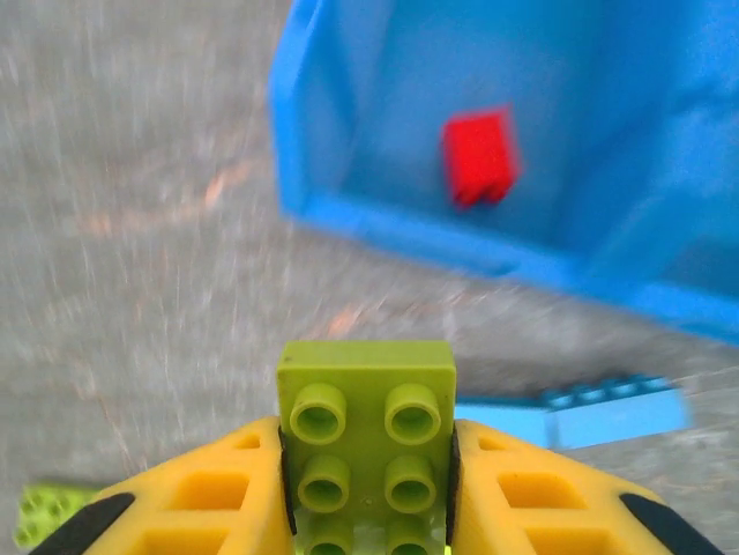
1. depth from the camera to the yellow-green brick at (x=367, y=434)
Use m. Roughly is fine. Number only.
0.08
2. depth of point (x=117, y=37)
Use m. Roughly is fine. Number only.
0.29
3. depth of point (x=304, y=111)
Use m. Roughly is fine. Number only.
0.18
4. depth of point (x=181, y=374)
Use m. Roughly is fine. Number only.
0.27
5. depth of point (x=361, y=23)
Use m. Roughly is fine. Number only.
0.22
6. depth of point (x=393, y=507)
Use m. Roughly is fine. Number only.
0.08
